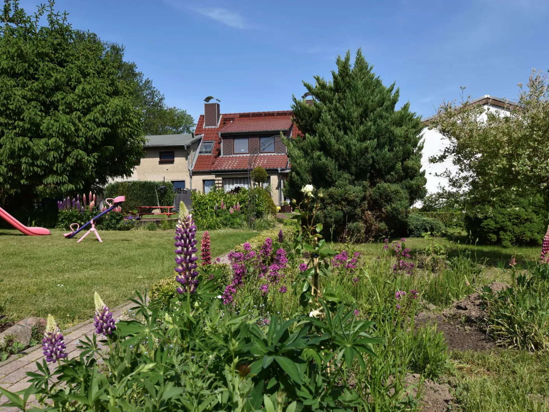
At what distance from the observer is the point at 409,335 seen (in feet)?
9.77

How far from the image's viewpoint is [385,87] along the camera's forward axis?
38.5ft

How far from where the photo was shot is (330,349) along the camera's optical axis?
1.99m

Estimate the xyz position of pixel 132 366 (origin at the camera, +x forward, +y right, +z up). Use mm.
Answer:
(1749, -630, -712)

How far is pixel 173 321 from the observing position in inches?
75.0

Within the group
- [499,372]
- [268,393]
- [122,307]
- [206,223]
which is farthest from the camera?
[206,223]

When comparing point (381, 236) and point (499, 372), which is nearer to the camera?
point (499, 372)

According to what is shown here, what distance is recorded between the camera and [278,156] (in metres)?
28.5

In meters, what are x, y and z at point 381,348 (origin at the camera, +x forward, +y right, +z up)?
(2.58, 0.70, -0.94)

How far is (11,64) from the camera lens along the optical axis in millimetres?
15179

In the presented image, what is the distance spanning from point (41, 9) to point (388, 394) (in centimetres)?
2075

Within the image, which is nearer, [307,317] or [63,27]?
[307,317]

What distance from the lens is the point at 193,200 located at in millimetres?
16224

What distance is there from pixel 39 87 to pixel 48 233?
617cm

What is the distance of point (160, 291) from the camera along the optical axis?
425 centimetres

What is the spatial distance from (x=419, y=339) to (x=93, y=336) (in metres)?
2.45

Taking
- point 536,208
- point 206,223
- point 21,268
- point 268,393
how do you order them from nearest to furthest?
1. point 268,393
2. point 21,268
3. point 536,208
4. point 206,223

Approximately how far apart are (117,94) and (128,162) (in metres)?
3.39

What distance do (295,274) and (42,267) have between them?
551 centimetres

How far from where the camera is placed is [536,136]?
659 cm

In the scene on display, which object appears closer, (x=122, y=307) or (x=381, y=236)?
(x=122, y=307)

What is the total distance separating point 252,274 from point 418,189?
831 centimetres

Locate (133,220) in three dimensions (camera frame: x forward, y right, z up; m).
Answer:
(16.17, -5.79, -0.58)
